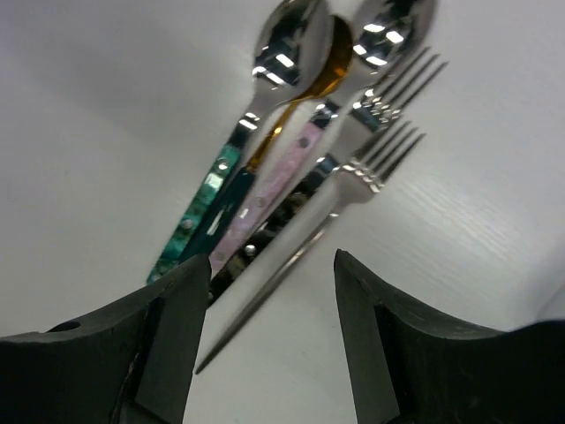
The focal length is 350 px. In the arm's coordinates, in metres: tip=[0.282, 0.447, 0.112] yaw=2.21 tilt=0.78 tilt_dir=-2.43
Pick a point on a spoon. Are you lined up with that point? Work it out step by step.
Spoon: at (295, 39)
Where the gripper would land if lowered vertically: (286, 231)
Offset right in the picture ~ 0.009 m
Offset up in the picture ~ 0.111 m
Picture right, in the arm's axes = (cos(yaw), sin(yaw)) = (cos(2.21), sin(2.21)) = (-0.597, 0.803)
Picture up, in the arm's axes = (-sin(yaw), cos(yaw)) = (-0.803, -0.597)
Move = offset right * picture right + offset up * picture up = 0.009 * (-0.597, 0.803) + 0.111 * (-0.803, -0.597) = (-0.095, -0.059) m
New position = tip + move = (0.282, 0.447) + (-0.095, -0.059) = (0.187, 0.388) m
Length of the move = sqrt((-0.095)**2 + (-0.059)**2) = 0.112 m
Lined up (within 0.02 m)? 0.112 >= 0.02, so no
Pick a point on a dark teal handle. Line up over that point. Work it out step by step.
Dark teal handle: at (218, 216)
Where the gripper would land if lowered vertically: (286, 231)
Offset right in the picture ~ -0.043 m
Offset up in the picture ~ 0.011 m
Picture right, in the arm's axes = (cos(yaw), sin(yaw)) = (cos(2.21), sin(2.21)) = (-0.597, 0.803)
Picture up, in the arm's axes = (-sin(yaw), cos(yaw)) = (-0.803, -0.597)
Move = offset right * picture right + offset up * picture up = -0.043 * (-0.597, 0.803) + 0.011 * (-0.803, -0.597) = (0.017, -0.041) m
New position = tip + move = (0.282, 0.447) + (0.017, -0.041) = (0.299, 0.406) m
Length of the move = sqrt(0.017**2 + (-0.041)**2) = 0.044 m
Lined up before moving (within 0.02 m)? 0.044 >= 0.02, so no
